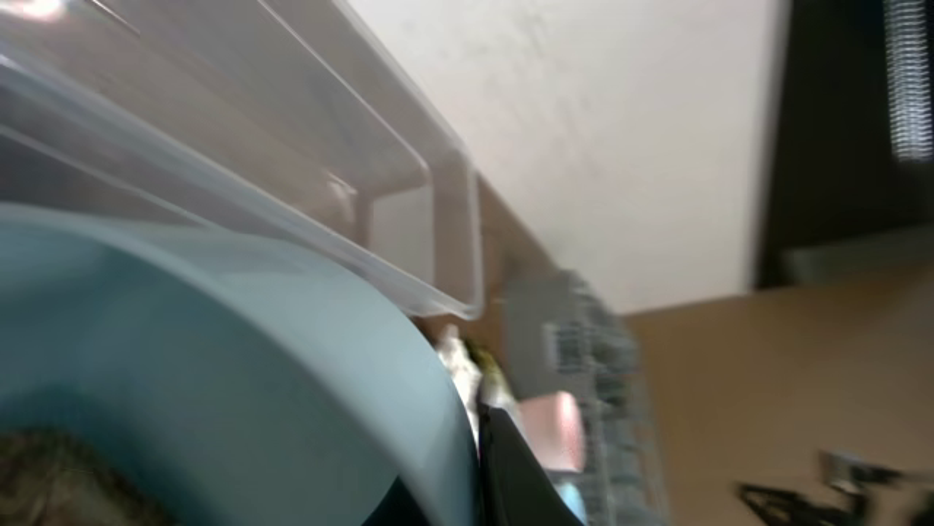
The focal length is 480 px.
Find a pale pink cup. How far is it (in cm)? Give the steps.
Location: (552, 425)
Edge pixels: (545, 396), (563, 470)
Apparent span = sqrt((563 - 545)^2 + (470 - 396)^2) = 76 px
Actual span ≈ 6.9 cm
Depth = focal length * actual span / apparent span = 480 * 6.9 / 76 = 43.6 cm
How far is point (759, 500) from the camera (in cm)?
58.6
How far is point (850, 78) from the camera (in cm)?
54.1
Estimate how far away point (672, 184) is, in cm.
71.7
